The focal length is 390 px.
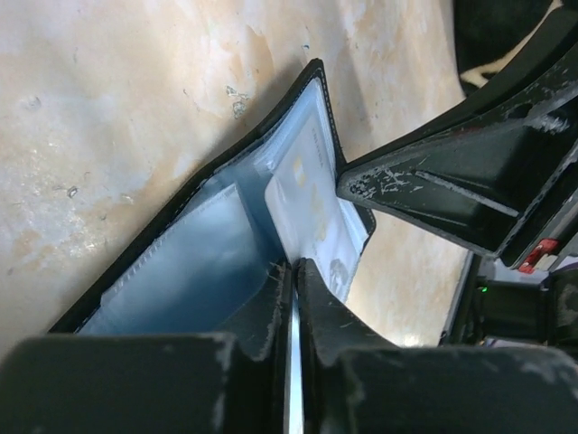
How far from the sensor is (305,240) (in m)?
0.153

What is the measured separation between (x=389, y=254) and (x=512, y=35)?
0.258m

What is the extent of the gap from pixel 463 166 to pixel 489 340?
30.8 centimetres

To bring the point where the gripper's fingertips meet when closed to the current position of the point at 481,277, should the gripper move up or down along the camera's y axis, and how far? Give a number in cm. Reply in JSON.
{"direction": "down", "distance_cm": 4.6}

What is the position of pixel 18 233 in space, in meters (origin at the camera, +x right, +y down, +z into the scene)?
(-0.061, 0.004, 0.088)

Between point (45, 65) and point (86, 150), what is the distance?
0.021m

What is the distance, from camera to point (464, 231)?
0.184m

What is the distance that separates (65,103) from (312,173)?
91 millimetres

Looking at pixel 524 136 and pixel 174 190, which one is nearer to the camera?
pixel 174 190

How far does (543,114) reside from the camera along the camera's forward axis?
0.145 m

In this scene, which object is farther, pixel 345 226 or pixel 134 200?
pixel 345 226

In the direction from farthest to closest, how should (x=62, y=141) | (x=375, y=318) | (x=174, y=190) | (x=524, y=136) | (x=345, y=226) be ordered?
(x=375, y=318)
(x=345, y=226)
(x=524, y=136)
(x=174, y=190)
(x=62, y=141)

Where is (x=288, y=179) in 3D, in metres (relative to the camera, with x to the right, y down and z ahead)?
(0.000, -0.014, 0.141)

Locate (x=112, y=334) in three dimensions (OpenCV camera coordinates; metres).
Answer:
(-0.046, 0.031, 0.102)

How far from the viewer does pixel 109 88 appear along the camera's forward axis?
0.105 meters

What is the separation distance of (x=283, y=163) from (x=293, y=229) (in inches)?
0.97

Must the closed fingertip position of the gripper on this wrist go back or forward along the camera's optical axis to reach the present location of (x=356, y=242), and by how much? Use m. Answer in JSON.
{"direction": "forward", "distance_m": 0.056}

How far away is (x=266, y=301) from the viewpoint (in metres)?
0.099

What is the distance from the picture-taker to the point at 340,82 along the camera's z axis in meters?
0.206

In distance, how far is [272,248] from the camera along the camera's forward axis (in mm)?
144

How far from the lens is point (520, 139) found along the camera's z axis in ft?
0.529

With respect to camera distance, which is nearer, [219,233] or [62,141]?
[62,141]

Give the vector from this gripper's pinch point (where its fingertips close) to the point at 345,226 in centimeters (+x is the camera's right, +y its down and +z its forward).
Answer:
(2.6, -1.5, 4.3)

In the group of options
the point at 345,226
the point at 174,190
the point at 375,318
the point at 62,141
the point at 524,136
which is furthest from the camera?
the point at 375,318

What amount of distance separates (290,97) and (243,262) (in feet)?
0.228

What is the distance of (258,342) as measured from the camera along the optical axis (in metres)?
0.073

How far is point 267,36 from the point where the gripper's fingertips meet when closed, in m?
0.094
